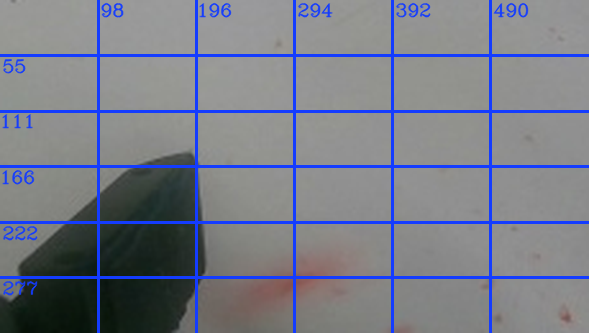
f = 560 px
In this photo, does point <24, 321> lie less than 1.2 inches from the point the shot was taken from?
No.
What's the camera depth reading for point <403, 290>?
Somewhere near 6.1 inches.
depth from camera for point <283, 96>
It's 7.4 inches away.
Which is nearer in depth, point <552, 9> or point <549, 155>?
Point <549, 155> is nearer the lens.
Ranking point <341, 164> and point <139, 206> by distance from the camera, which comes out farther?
It would be point <341, 164>.
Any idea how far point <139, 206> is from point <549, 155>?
6.8 inches
